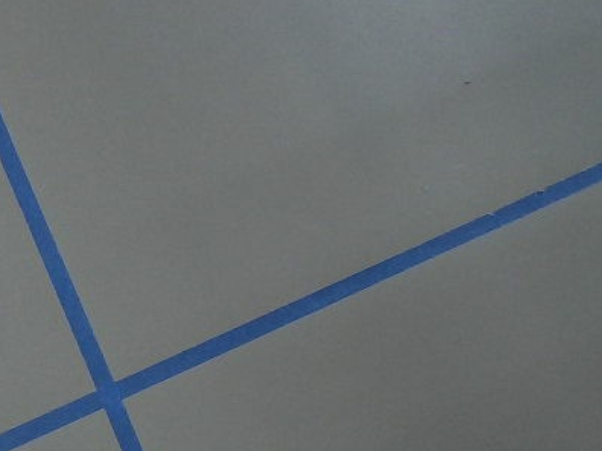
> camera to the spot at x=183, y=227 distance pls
The spot at x=183, y=227 has a depth from the camera of 39.3 cm.
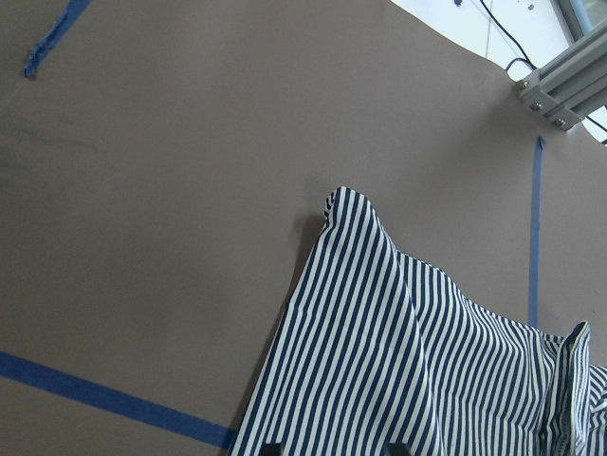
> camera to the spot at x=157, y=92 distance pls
The spot at x=157, y=92 has a depth from the camera of 28.7 cm.
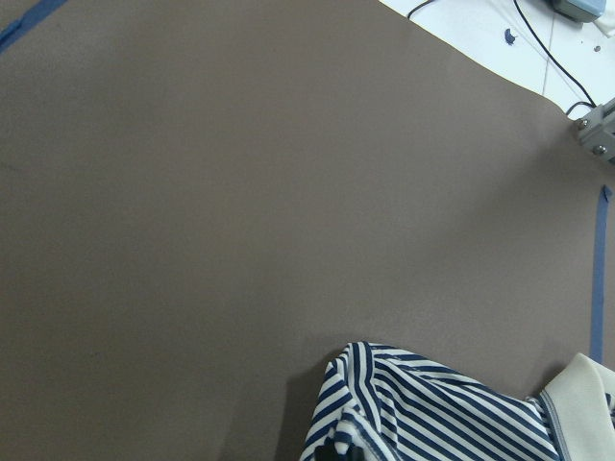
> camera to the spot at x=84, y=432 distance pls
The spot at x=84, y=432 has a depth from the camera of 18.0 cm.
